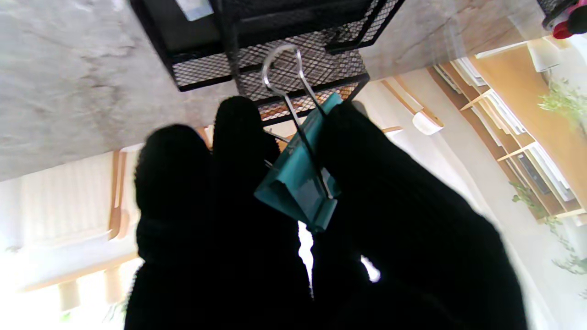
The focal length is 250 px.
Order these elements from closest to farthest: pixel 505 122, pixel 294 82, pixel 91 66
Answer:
pixel 294 82 < pixel 91 66 < pixel 505 122

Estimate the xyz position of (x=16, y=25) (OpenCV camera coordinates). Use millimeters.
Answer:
(-185, -96, 165)

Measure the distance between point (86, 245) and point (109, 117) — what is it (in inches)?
7.87

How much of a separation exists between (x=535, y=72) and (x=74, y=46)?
0.796m

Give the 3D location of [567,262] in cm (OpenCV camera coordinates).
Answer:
(43.7, 14.9, 37.9)

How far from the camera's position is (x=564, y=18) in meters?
0.197

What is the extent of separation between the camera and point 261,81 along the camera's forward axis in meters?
0.190

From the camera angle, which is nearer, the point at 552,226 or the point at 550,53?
the point at 552,226

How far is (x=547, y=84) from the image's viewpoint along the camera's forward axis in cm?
52.8

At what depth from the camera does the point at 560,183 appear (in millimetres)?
430

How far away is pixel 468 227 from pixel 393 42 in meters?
0.379

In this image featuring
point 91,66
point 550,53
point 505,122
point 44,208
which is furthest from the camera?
point 550,53

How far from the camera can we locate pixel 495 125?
46.2 cm

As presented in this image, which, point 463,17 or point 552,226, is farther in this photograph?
point 552,226

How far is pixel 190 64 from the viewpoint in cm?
23.9

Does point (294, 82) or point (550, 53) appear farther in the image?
point (550, 53)

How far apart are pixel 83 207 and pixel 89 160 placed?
0.256ft

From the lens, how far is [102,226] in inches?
14.79

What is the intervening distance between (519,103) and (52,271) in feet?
2.802

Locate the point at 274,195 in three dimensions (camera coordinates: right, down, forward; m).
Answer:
(-0.004, 0.010, 0.086)

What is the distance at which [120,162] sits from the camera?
41.1 cm

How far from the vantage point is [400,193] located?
0.068 m

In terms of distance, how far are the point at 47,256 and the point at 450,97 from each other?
72.3 cm
